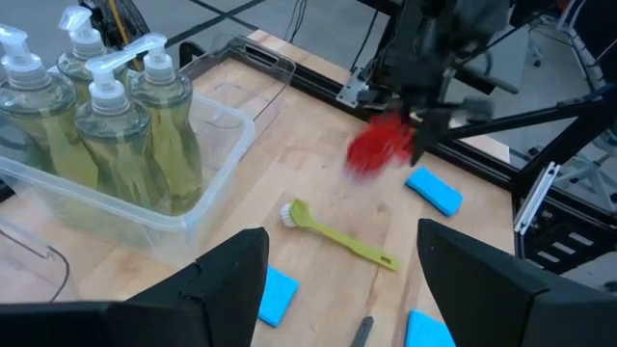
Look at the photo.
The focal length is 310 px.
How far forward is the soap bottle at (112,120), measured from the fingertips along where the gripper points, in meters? roughly 0.179 m
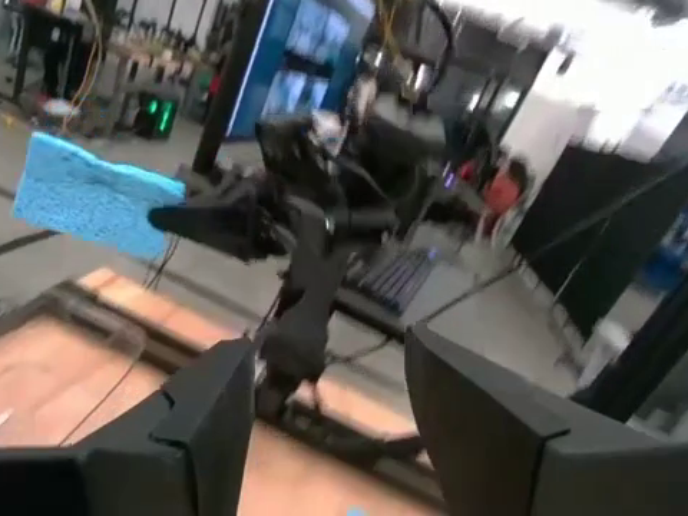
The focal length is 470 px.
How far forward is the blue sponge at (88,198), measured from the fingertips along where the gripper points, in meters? roughly 0.225 m
